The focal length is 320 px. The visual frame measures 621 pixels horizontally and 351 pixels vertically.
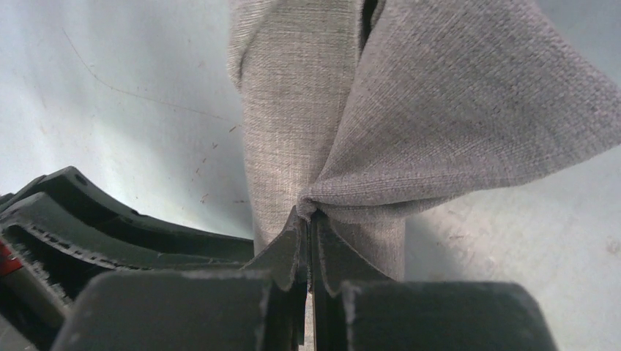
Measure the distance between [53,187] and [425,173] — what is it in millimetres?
165

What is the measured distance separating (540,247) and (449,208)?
0.039 metres

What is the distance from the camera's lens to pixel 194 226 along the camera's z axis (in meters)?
0.231

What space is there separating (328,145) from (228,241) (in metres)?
0.086

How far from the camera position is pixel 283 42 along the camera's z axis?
13.4 cm

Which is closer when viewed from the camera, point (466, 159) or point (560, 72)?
point (560, 72)

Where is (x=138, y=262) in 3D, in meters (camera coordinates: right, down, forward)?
(-0.073, 0.037, 0.132)

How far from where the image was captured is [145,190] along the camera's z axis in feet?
0.782

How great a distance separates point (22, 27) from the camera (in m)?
0.221

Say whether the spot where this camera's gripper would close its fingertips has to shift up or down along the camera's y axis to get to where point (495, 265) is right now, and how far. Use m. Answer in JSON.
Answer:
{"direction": "down", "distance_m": 0.024}

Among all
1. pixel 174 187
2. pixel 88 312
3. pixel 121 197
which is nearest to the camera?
pixel 88 312

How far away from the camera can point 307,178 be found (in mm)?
156

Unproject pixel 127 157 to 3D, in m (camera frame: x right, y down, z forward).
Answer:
(-0.137, -0.013, 0.231)

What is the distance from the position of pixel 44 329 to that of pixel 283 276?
0.113 m

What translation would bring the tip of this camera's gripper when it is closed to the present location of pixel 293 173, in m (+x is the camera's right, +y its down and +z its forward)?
(-0.008, -0.018, 0.007)

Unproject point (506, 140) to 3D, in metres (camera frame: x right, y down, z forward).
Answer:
(0.071, -0.013, 0.115)

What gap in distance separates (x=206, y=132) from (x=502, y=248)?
165 millimetres

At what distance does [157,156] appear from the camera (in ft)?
0.708

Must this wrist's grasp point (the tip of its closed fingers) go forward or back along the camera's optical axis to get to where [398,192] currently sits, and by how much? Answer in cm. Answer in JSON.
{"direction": "back", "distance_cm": 2.3}

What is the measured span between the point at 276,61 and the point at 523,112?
97 mm

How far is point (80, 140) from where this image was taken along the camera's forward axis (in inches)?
9.79

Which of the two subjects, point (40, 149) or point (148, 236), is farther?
point (40, 149)

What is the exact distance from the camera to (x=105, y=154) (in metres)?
0.242

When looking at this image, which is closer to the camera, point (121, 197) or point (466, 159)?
point (466, 159)

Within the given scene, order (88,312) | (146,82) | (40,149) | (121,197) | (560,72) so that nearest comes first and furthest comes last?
(88,312)
(560,72)
(146,82)
(121,197)
(40,149)

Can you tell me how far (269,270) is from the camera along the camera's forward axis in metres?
0.076

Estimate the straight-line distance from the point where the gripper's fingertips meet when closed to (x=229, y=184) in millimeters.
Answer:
70
